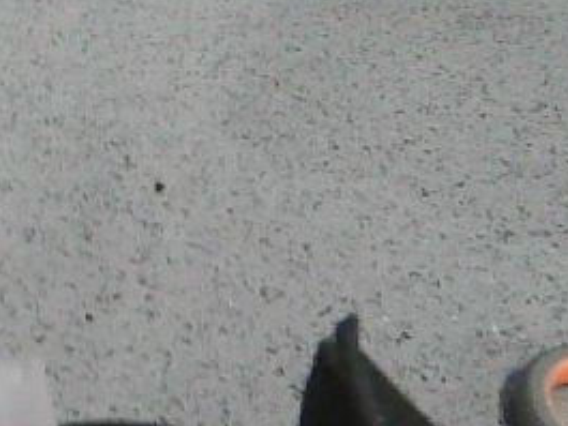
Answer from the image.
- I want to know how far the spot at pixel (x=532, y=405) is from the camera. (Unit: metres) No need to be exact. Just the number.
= 0.30
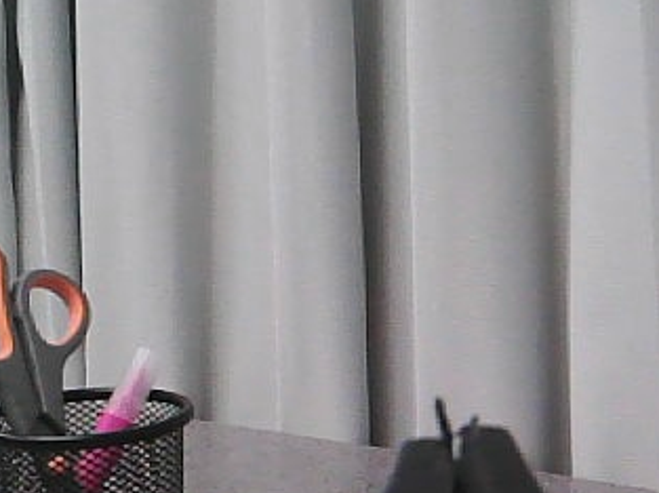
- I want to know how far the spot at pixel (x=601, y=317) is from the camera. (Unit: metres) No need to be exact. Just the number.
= 0.65
